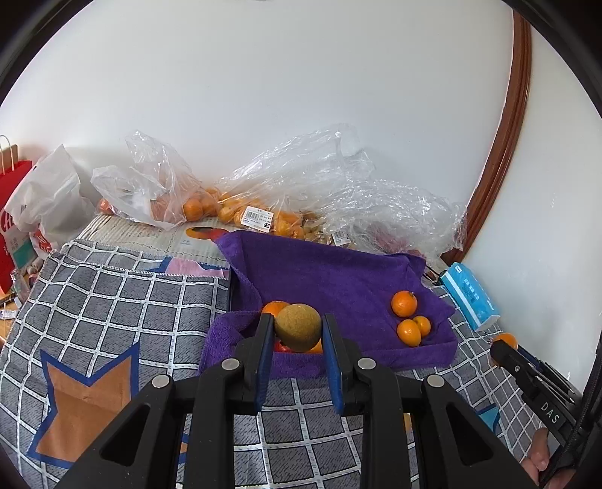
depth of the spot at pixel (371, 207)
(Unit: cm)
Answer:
40.5 cm
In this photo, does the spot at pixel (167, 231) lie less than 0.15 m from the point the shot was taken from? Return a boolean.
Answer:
false
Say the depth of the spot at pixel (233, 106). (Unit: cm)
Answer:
36.3 cm
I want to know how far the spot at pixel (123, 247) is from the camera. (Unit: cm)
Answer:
27.0 cm
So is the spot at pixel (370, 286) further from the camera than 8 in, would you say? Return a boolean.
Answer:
true
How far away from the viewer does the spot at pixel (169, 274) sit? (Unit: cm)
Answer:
26.6 cm
